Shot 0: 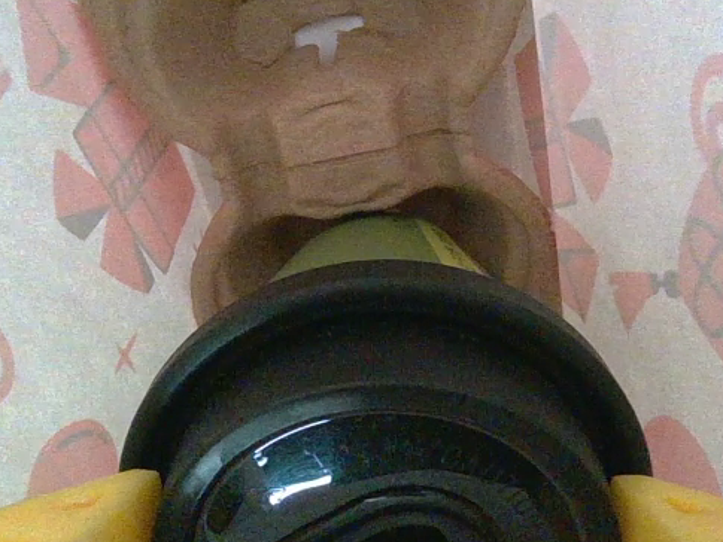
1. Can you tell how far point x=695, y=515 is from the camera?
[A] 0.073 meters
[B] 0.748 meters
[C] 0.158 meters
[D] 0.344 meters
[A] 0.073 meters
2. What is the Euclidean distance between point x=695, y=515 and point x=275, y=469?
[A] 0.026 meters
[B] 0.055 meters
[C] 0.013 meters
[B] 0.055 meters
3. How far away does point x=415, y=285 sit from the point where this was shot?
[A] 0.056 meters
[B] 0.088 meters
[B] 0.088 meters
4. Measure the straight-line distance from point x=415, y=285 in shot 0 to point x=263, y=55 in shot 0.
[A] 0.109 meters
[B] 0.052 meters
[A] 0.109 meters
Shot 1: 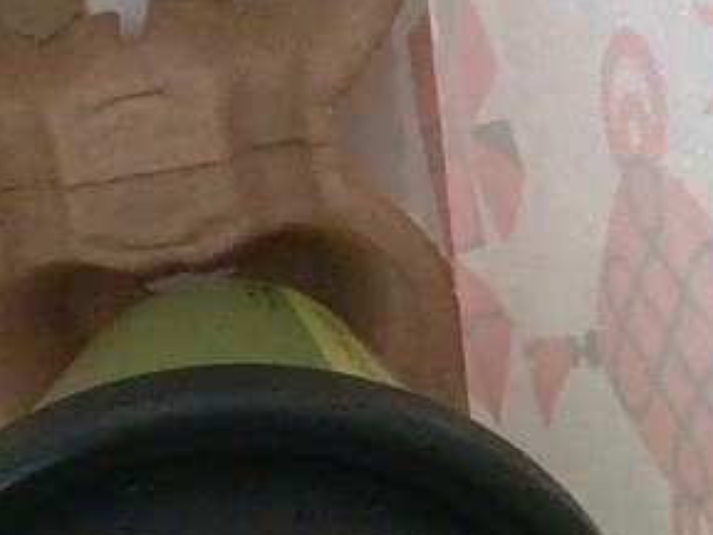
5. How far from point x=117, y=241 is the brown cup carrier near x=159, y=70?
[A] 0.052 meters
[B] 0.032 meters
[B] 0.032 meters
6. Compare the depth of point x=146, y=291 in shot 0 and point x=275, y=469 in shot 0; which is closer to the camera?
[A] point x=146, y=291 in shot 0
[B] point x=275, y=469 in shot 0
[B] point x=275, y=469 in shot 0
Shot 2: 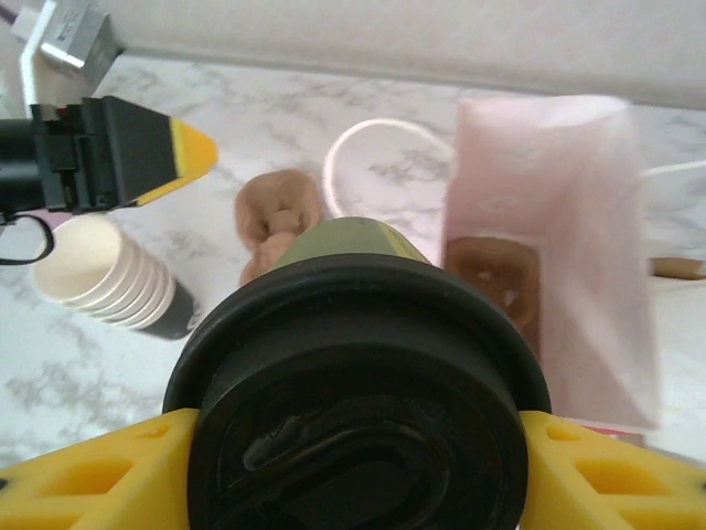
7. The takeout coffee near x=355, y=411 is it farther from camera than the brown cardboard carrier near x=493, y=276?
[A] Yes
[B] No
[B] No
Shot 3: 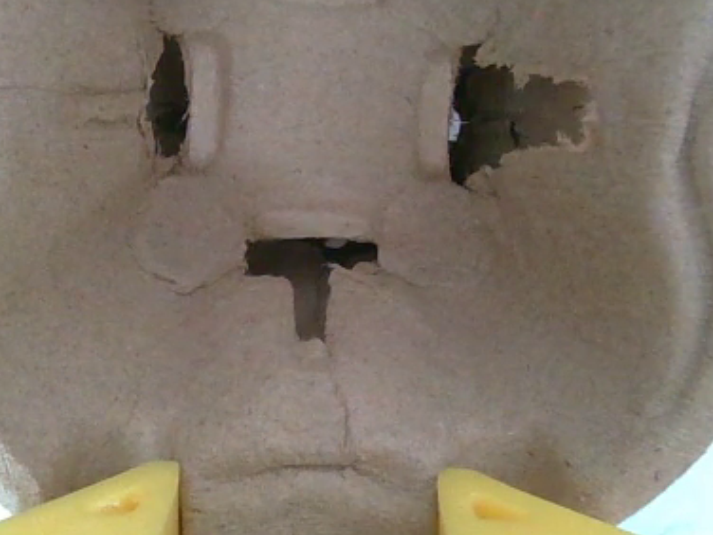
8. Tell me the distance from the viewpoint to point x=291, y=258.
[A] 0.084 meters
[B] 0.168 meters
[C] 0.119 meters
[C] 0.119 meters
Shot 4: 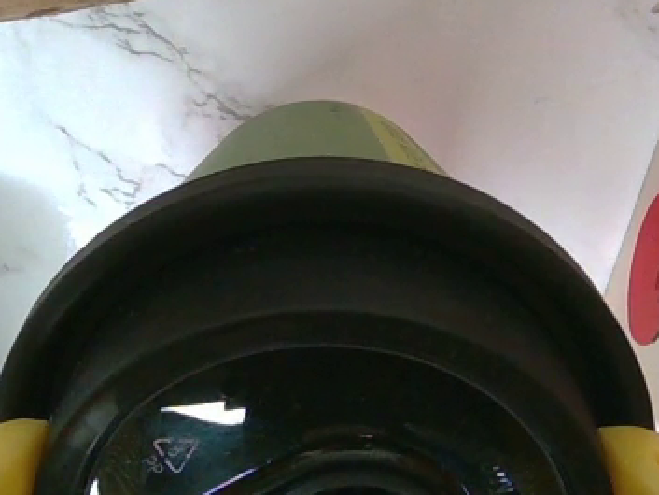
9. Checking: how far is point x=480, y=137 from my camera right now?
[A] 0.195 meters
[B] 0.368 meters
[A] 0.195 meters
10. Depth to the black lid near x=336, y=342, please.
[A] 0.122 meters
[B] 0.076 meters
[B] 0.076 meters
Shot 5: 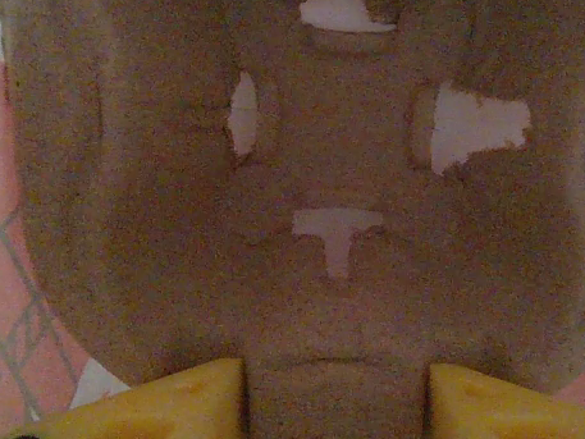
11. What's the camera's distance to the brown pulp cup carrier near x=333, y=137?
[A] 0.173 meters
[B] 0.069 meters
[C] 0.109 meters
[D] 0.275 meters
[C] 0.109 meters
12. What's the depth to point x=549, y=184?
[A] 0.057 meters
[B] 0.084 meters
[B] 0.084 meters
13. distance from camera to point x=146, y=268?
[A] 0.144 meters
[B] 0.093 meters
[B] 0.093 meters
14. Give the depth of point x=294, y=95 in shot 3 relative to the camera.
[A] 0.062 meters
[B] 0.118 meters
[B] 0.118 meters
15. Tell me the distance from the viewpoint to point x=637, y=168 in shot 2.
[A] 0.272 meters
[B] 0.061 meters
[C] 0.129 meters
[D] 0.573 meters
[A] 0.272 meters
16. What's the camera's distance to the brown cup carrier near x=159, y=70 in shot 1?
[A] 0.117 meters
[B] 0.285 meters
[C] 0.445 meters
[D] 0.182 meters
[D] 0.182 meters
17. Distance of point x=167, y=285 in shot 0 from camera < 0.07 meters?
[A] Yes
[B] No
[B] No
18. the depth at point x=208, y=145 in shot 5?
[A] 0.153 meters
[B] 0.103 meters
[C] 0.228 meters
[B] 0.103 meters
